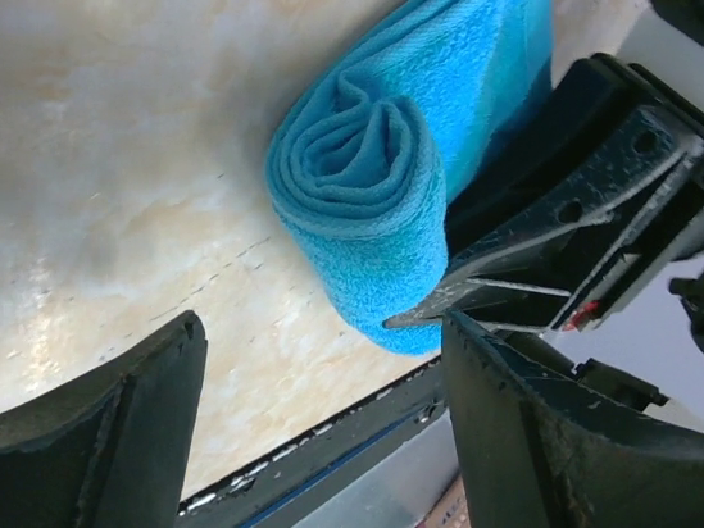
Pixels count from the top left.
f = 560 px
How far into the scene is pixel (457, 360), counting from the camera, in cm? 13 centimetres
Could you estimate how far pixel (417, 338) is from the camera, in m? 0.24 metres
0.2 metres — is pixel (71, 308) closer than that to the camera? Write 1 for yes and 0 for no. 1
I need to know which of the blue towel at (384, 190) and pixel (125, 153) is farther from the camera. the blue towel at (384, 190)
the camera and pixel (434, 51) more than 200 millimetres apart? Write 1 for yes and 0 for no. 0
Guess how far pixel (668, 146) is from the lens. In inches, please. 8 inches
